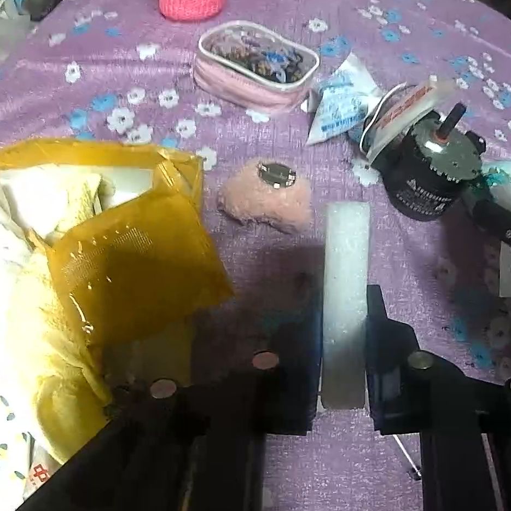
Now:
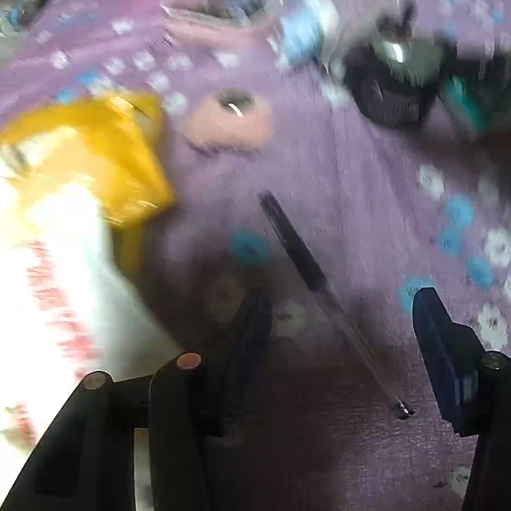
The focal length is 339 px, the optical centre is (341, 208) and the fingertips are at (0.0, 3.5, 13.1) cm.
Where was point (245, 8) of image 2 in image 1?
[283, 65]
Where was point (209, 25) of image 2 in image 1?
[245, 76]
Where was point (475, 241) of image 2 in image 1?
[480, 327]
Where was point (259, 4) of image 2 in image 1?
[295, 60]
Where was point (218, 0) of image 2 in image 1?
[257, 53]
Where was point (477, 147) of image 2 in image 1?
[486, 239]
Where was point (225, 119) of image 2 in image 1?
[265, 193]
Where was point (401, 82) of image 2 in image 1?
[438, 180]
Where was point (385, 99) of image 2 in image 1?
[418, 195]
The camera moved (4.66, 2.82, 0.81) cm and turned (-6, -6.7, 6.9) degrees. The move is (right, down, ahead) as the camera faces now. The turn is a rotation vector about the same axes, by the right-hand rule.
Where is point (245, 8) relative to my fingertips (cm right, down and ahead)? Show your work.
Same point in image 1: (283, 65)
Lens distortion: too large to triangulate
Estimated depth ≈ 23.4 cm
Right of the camera ≈ -7.9 cm
Down from the camera ≈ -16.4 cm
Offset = (right, down, depth) − fingertips = (-7.9, -16.4, 23.4) − (0.0, 3.5, 13.1) = (-7.9, -19.9, 10.3) cm
Between the fingers? no
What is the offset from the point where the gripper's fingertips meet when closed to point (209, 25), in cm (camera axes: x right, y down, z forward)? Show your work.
Same point in image 1: (245, 76)
Lens distortion: too large to triangulate
Estimated depth ≈ 21.9 cm
Right of the camera ≈ -10.1 cm
Down from the camera ≈ -14.1 cm
Offset = (right, down, depth) − fingertips = (-10.1, -14.1, 21.9) − (0.0, 3.5, 13.1) = (-10.1, -17.6, 8.8) cm
Between the fingers? no
